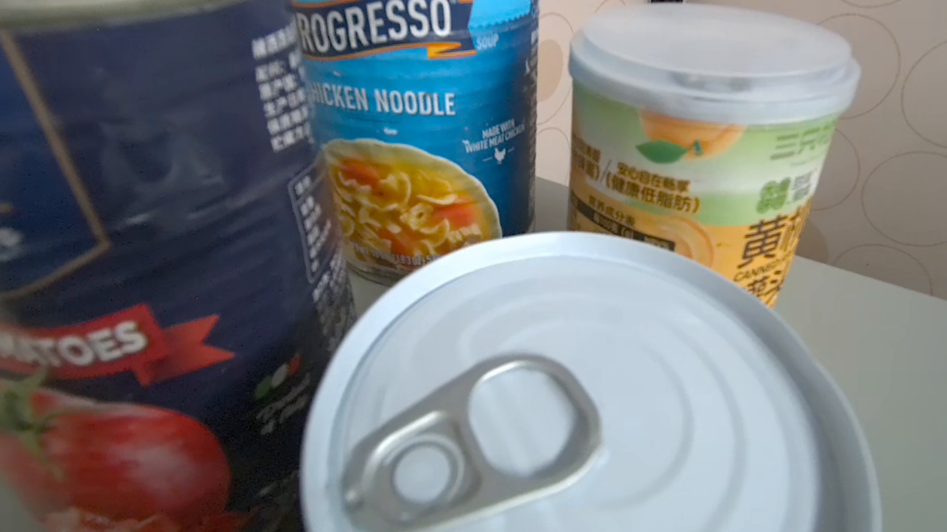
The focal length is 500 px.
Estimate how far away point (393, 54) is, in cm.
13.7
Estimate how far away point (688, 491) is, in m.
0.064
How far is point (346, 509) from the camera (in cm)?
5.8
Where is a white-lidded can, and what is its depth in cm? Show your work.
Pixel: (588, 476)
Edges: (304, 449), (867, 449)
Apparent size = 867 - 304 = 563 px
Physical size ~ 7.5 cm
Depth = focal length * physical size / apparent size = 500 * 7.5 / 563 = 6.7 cm
